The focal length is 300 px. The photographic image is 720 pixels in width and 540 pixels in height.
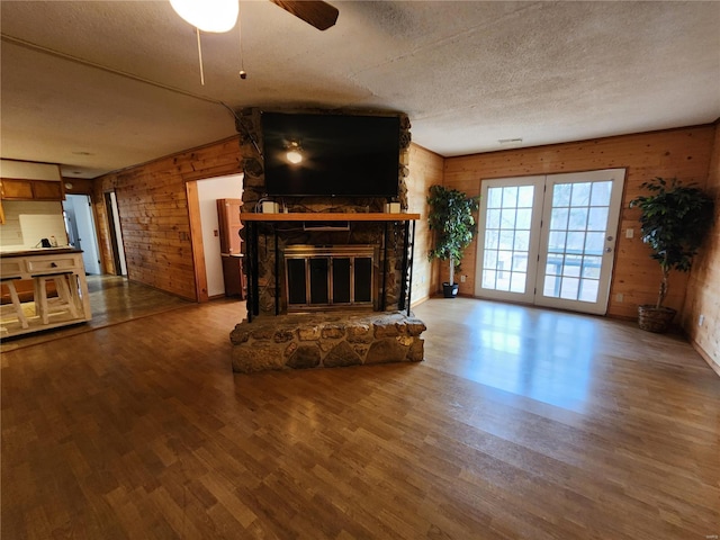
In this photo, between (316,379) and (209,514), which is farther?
(316,379)

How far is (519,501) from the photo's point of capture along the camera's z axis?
138 cm

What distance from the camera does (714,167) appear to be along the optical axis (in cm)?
306

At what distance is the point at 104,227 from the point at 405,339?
7.81 meters

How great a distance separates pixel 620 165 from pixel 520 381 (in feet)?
10.5

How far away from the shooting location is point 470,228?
15.8 feet

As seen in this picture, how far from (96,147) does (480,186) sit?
555 centimetres

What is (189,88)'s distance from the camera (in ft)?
7.65

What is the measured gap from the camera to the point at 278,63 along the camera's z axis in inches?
77.6

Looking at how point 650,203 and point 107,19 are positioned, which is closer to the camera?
point 107,19

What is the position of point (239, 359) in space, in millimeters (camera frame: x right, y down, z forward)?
(-1031, 762, 2525)

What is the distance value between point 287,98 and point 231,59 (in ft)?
2.25

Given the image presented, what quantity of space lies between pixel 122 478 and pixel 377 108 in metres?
3.22

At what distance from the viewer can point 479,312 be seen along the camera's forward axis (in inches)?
164

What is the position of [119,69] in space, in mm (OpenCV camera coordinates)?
(-1639, -1370, 2021)

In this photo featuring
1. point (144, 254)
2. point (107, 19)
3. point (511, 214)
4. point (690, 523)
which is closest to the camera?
point (690, 523)

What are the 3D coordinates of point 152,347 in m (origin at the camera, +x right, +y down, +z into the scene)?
(-2.15, 0.80, 3.07)

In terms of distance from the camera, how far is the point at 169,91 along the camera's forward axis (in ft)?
7.84

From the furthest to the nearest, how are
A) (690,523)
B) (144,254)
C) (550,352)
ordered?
(144,254) > (550,352) > (690,523)

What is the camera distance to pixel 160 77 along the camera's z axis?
2141 mm

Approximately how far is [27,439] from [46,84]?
2480mm

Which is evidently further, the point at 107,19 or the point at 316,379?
the point at 316,379

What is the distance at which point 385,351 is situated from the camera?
107 inches
